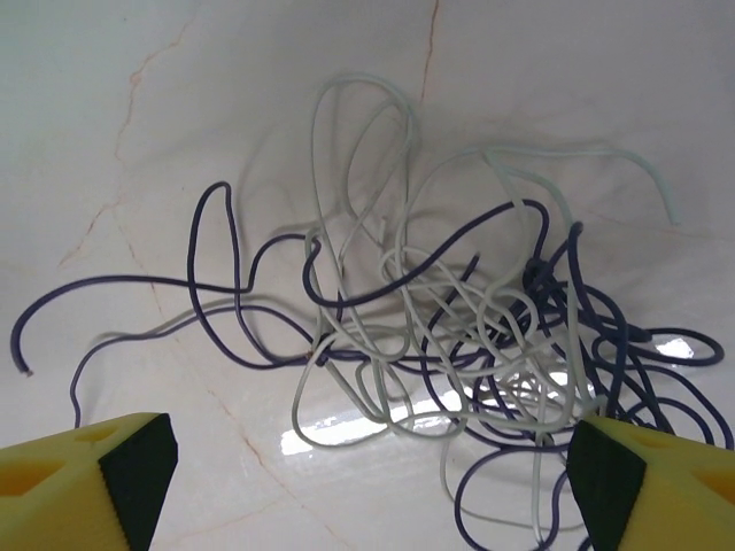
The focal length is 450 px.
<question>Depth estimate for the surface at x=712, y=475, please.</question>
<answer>0.070 m.</answer>
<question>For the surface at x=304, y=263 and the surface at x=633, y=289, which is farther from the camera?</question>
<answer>The surface at x=304, y=263.</answer>
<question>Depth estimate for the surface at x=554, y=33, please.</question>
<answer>0.124 m.</answer>
